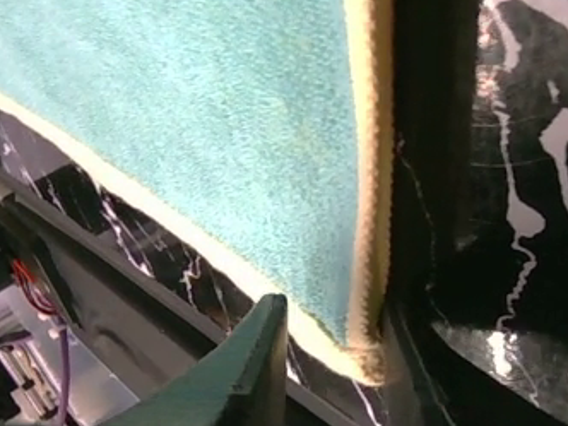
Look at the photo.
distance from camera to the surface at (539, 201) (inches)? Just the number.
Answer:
4.0
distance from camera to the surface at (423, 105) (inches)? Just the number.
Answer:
4.4
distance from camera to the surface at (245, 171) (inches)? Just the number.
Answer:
6.3
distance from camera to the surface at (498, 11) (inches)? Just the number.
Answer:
3.6
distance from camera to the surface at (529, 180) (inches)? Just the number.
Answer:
4.0
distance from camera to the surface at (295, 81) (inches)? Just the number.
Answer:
5.1
